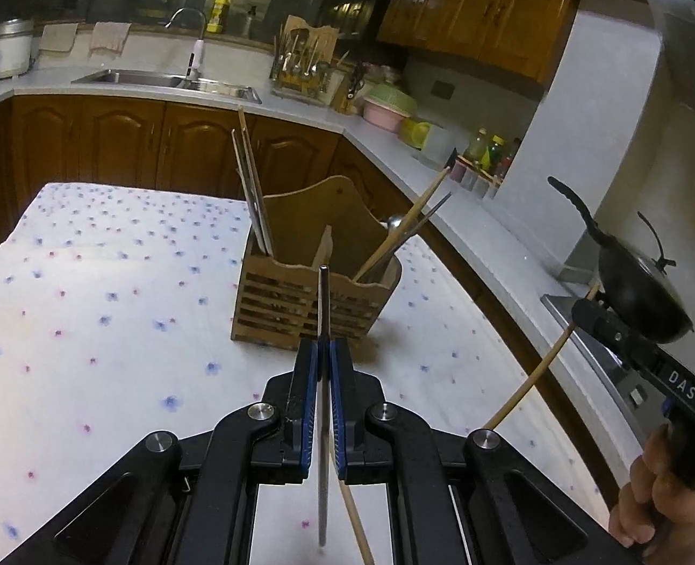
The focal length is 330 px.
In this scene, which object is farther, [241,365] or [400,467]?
[241,365]

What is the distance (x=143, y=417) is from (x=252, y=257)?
177 millimetres

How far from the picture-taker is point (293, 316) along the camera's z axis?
33.0 centimetres

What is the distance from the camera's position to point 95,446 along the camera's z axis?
0.189m

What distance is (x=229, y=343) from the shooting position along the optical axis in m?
0.338

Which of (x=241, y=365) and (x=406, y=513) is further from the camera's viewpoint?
(x=241, y=365)

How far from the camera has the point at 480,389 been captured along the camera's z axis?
421 mm

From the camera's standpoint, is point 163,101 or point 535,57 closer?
point 535,57

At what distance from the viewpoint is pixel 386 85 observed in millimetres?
1556

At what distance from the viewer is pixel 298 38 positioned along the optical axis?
1221 millimetres

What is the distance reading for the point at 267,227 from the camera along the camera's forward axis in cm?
27.1

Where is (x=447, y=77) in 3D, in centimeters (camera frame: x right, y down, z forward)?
(55.5, -107.2, 146.1)

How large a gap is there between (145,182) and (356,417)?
1369mm

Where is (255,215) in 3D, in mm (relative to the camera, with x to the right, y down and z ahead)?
(-75, -54, 261)

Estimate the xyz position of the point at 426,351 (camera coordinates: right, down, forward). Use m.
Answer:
(0.110, 0.096, 0.445)

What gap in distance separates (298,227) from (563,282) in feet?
2.583

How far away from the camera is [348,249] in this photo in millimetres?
357

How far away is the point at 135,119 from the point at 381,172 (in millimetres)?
918

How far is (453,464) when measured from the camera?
7.1cm

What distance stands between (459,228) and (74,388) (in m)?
0.769

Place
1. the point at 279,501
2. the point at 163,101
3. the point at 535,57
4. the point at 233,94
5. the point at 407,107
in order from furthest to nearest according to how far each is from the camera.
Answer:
the point at 407,107 → the point at 233,94 → the point at 163,101 → the point at 535,57 → the point at 279,501

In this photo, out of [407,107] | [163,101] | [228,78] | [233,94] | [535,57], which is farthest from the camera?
[407,107]

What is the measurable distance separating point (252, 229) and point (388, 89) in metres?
1.642
